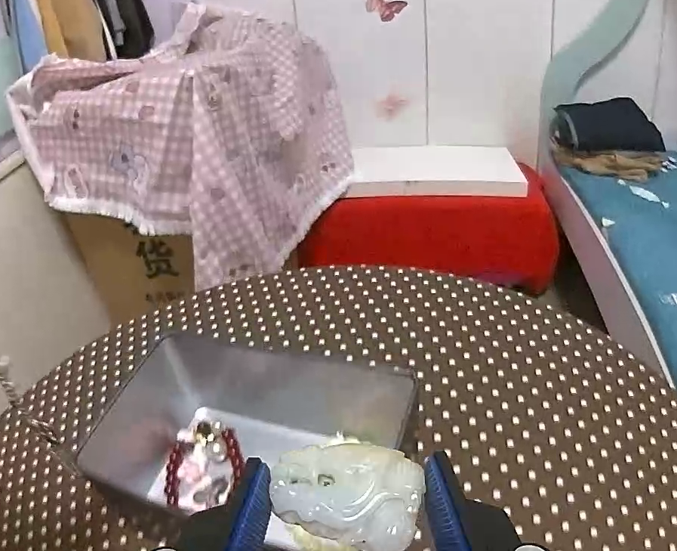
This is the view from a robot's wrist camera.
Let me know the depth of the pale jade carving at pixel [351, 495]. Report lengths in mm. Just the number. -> 108
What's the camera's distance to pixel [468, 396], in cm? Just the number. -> 27.6
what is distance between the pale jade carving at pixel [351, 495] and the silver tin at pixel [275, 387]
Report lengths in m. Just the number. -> 0.145
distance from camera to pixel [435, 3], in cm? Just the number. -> 128.1
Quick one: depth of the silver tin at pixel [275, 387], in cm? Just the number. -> 24.8
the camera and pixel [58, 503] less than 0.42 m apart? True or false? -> True.
